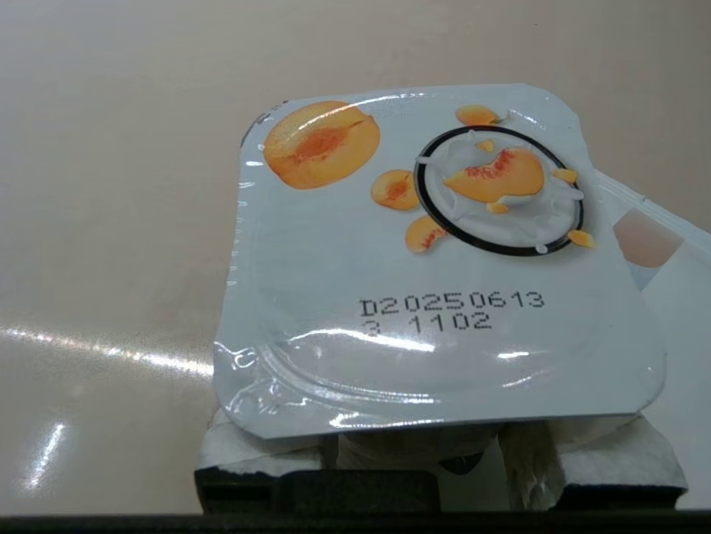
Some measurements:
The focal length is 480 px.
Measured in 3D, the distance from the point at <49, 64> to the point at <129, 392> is 125 mm.
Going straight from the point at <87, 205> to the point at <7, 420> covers 61 mm.
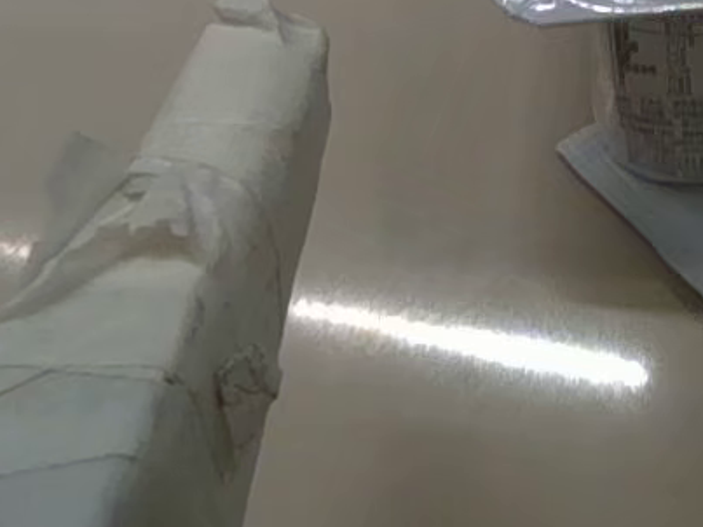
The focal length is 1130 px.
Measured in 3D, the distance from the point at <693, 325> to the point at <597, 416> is 21 mm.
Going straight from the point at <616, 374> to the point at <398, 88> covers 66 mm.
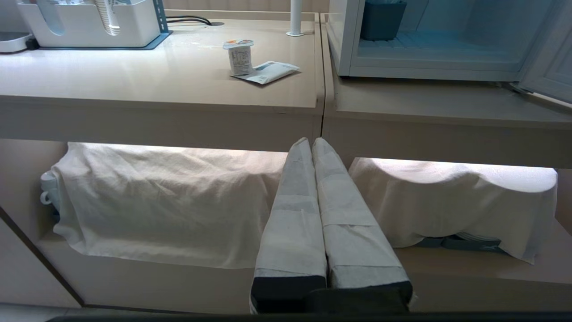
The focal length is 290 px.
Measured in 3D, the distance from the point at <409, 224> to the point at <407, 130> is 377 mm.
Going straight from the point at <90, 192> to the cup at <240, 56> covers 614 mm.
